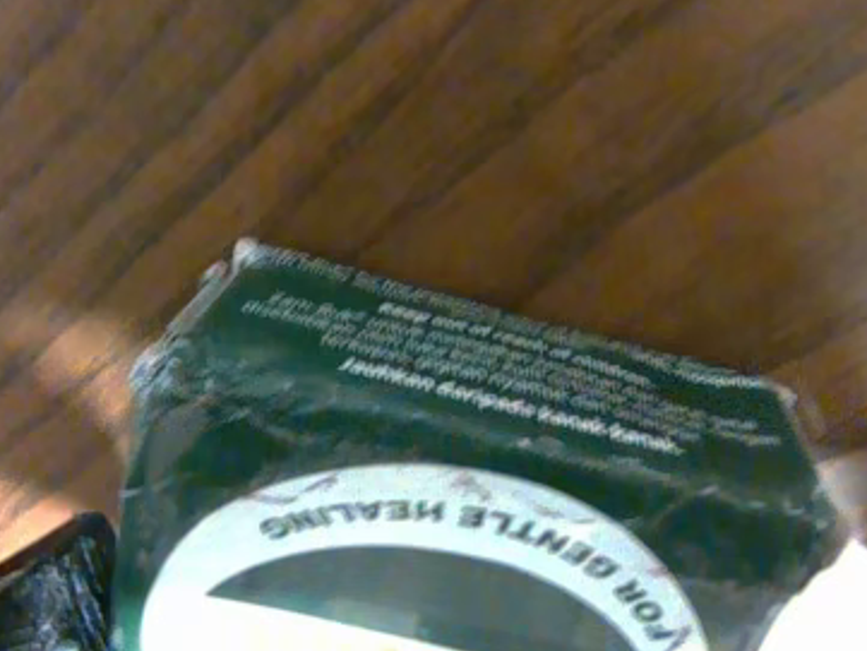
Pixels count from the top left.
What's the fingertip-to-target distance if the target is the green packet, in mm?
~31 mm
